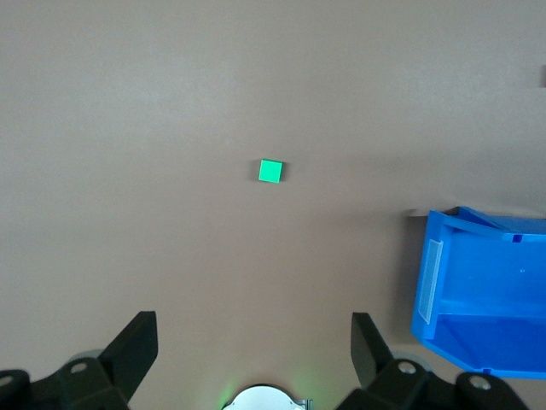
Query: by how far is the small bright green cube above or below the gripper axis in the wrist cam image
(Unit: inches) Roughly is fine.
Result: Up by 4 inches.
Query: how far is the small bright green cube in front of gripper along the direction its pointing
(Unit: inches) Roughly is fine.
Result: 16 inches.
